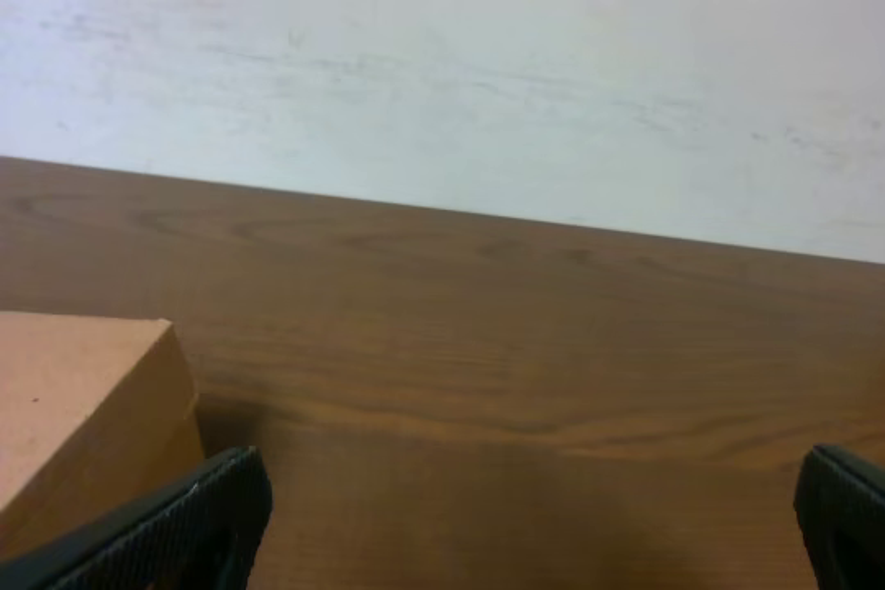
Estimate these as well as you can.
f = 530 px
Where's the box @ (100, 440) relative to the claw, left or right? left
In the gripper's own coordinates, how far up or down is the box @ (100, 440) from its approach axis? down 5.1 centimetres
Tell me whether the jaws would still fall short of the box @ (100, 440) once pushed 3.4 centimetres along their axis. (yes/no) yes
